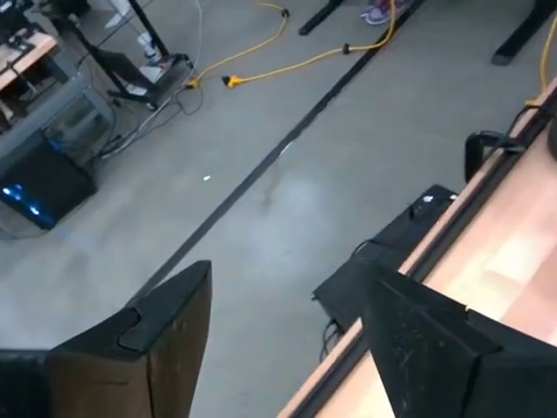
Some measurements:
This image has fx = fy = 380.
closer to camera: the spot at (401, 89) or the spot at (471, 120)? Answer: spot at (471, 120)
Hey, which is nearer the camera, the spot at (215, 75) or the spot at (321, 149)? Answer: spot at (321, 149)
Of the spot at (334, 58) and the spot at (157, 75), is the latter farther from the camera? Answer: Yes
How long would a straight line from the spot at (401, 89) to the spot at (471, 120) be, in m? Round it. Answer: 0.4
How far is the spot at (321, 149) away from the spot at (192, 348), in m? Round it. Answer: 2.0
